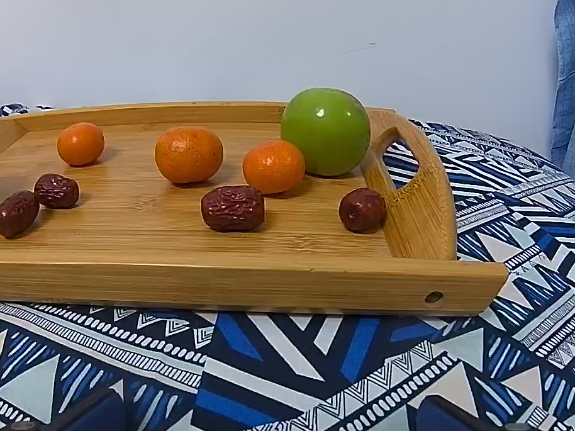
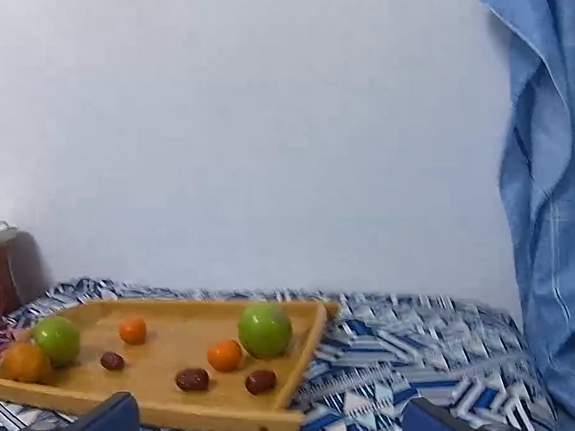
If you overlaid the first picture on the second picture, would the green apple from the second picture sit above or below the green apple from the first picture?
below

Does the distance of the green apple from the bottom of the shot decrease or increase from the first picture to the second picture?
decrease

